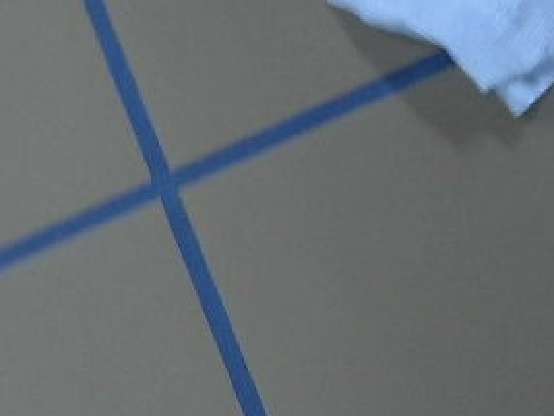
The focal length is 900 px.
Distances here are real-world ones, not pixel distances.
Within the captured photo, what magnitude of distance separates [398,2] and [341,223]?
110 millimetres

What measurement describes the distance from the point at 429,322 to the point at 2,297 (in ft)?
0.678

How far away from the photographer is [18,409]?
43.7cm

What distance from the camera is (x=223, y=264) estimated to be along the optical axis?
436 mm

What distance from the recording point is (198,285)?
1.431ft

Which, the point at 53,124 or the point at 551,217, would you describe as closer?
the point at 551,217

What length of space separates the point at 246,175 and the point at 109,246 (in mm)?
76

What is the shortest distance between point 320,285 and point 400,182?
0.062 meters

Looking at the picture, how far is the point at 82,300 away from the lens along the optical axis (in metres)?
0.440

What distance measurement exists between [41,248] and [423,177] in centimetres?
19.0

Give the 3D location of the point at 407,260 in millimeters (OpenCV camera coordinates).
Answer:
(62, 25, 428)

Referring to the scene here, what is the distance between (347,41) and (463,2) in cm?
5.9

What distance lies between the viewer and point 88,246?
444mm

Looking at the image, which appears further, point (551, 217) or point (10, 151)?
point (10, 151)

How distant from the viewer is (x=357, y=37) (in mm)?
445

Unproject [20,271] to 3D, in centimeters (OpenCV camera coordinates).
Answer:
(-12.6, 3.1, 44.5)

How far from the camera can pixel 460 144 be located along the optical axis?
43.3cm

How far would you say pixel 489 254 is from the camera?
425mm

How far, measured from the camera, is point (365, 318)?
42.7 centimetres

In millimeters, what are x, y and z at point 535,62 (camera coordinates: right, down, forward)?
(121, -68, 417)
